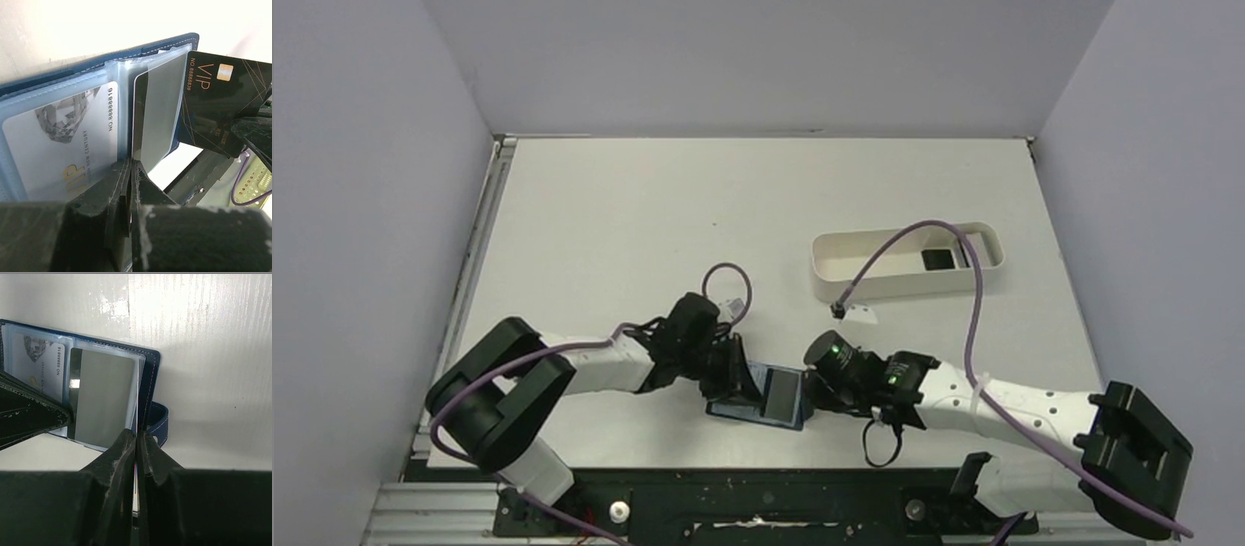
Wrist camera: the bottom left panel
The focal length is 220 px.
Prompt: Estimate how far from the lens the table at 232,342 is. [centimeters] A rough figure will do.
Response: 16 centimeters

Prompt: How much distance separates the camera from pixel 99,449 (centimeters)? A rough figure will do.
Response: 21 centimeters

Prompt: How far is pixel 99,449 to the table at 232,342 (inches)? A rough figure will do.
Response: 6 inches

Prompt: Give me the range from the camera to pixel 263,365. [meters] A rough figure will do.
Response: 0.16 meters

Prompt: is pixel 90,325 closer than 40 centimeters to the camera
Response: yep

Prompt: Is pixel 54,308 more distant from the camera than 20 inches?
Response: nope

